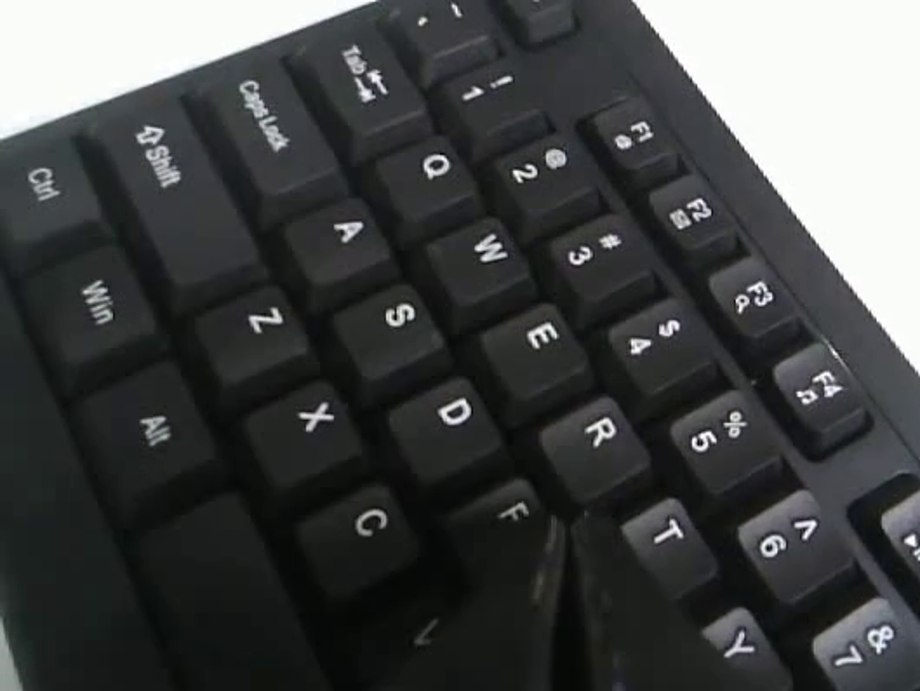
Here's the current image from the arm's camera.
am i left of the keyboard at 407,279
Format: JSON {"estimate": false}
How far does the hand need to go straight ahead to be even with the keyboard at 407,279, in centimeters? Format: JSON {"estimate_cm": 4.2}
